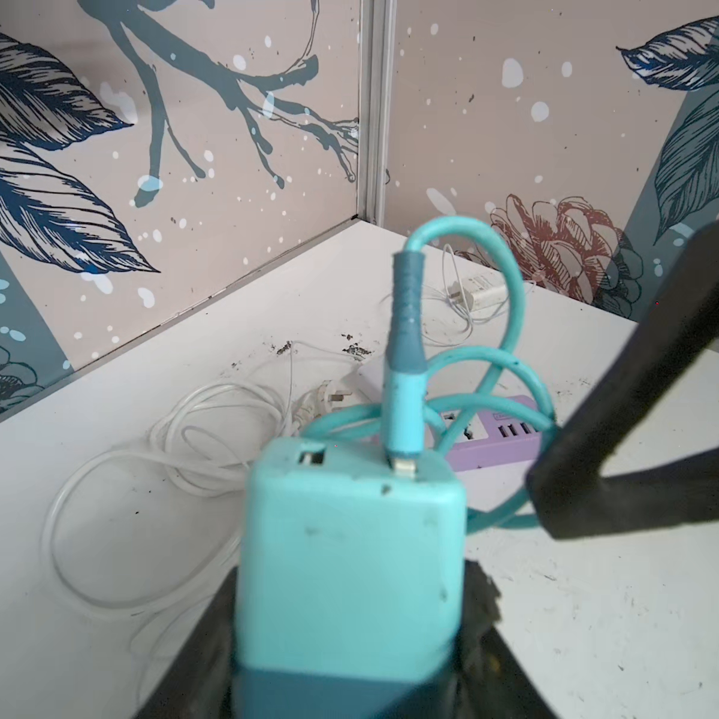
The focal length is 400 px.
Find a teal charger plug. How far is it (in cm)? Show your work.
Location: (348, 610)
Edges: (238, 576), (462, 589)
Apparent span = √((462 - 238)² + (589 - 576)²) = 224 px
Real span ≈ 3.9 cm
Depth = focal length · real span / apparent span = 400 · 3.9 / 224 = 7.0 cm
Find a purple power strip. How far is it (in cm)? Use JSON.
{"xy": [511, 443], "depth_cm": 35.7}
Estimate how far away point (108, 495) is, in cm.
35.2
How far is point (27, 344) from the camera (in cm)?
44.6
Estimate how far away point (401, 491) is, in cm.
7.0
